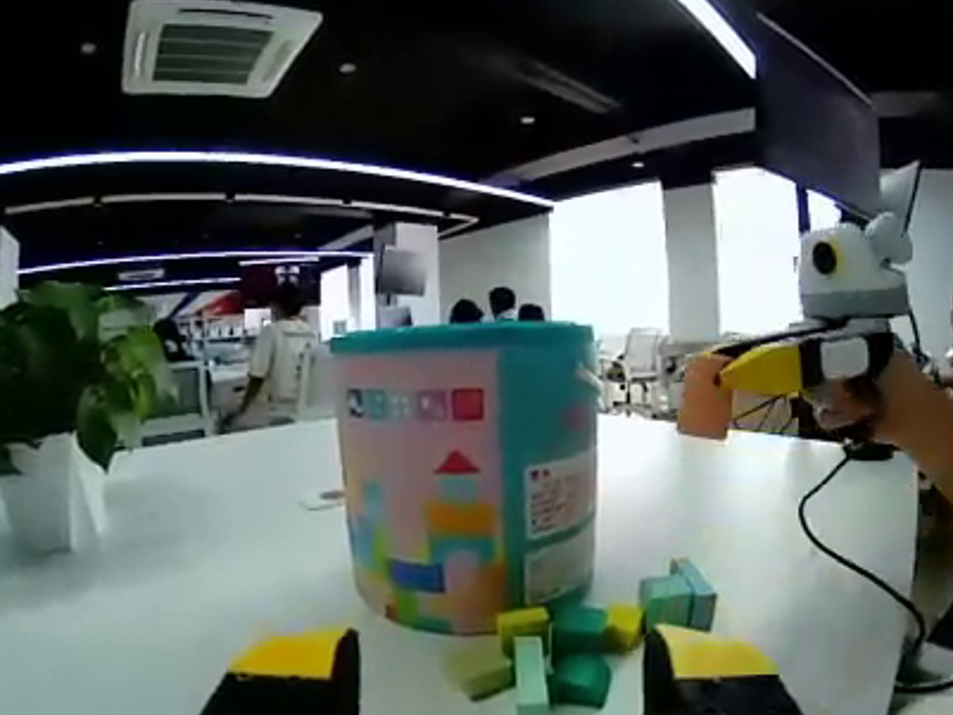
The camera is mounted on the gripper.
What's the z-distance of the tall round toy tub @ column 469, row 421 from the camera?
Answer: 291 millimetres
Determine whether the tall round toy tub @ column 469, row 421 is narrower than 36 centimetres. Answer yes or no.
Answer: Yes
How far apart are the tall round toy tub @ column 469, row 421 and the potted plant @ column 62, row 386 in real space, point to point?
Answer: 410 millimetres
